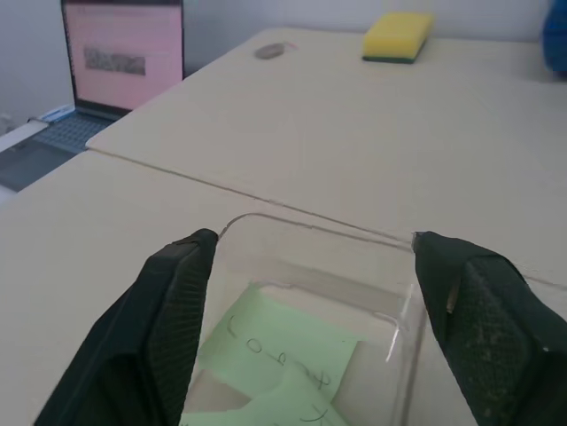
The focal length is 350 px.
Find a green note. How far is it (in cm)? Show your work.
Position in the image: (262, 336)
Edge pixels: (218, 323), (339, 384)
Size in the image = √((339 − 218)² + (384 − 323)²) = 136 px
Real size ≈ 7.3 cm
Distance = focal length × real size / size in the image = 350 × 7.3 / 136 = 18.8 cm
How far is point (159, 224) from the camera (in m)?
0.270
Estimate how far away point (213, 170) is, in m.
0.317
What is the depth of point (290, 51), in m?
0.531
